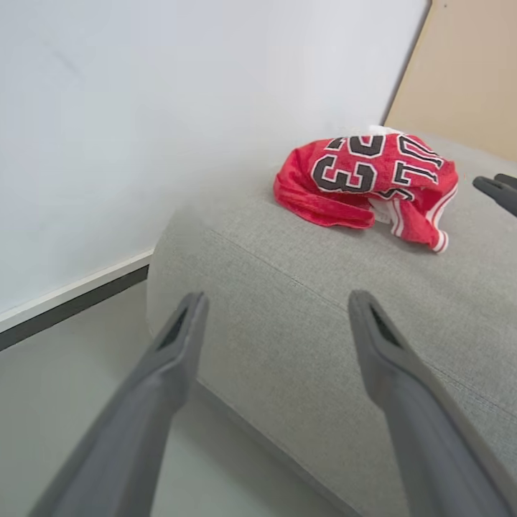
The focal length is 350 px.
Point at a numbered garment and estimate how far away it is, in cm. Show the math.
Location: (370, 179)
Endpoints: (285, 161), (450, 199)
Size in pixels = √((450 − 285)² + (199 − 161)²) = 169 px
Actual size ≈ 21.2 cm
Distance from the camera = focal length × actual size ÷ size in pixels = 350 × 21.2 ÷ 169 = 43.9 cm
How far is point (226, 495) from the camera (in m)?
0.50
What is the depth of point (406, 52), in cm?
140.9
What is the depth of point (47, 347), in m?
0.62
